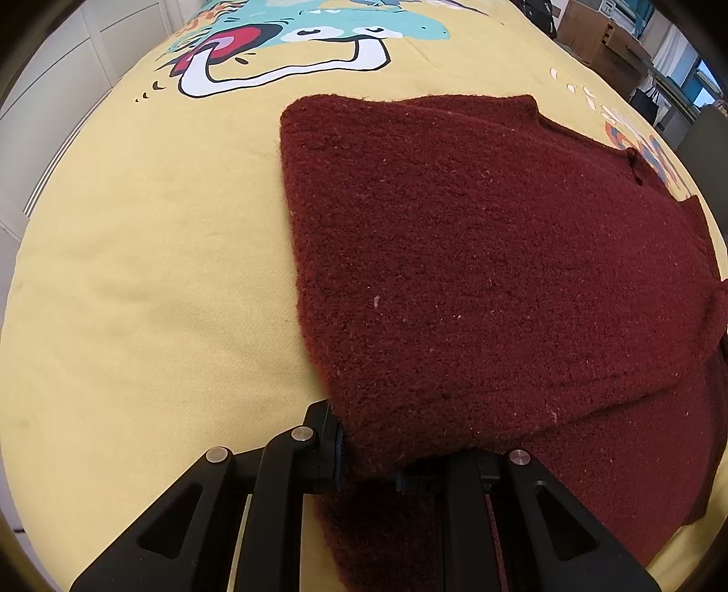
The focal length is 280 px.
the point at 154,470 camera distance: 10cm
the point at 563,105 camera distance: 20cm
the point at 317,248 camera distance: 11cm
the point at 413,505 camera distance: 8cm
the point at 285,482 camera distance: 5cm
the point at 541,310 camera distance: 11cm
